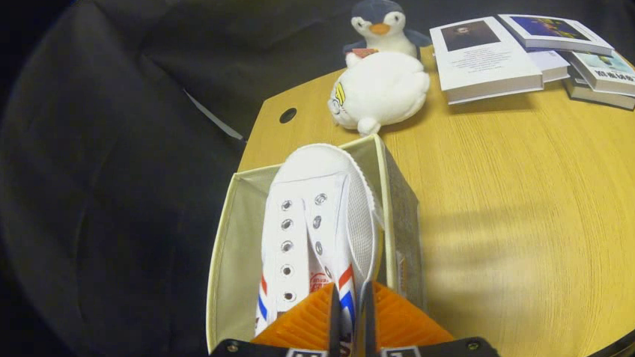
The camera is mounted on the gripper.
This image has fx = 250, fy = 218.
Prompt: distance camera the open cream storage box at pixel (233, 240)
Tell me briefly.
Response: Its depth is about 10.2 inches.

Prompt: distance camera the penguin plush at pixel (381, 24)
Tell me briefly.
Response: Its depth is about 13.5 inches.

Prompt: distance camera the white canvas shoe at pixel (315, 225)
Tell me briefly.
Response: Its depth is about 6.0 inches.

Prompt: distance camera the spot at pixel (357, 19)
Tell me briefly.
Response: Its depth is about 14.1 inches.

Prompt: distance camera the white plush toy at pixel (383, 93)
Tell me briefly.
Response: Its depth is about 14.0 inches.

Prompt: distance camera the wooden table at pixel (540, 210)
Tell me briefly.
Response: Its depth is about 8.5 inches.

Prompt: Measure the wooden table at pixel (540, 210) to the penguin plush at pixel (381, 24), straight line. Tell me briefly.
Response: Roughly 16.7 inches.

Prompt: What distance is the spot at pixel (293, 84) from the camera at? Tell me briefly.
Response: 30.2 inches, roughly.

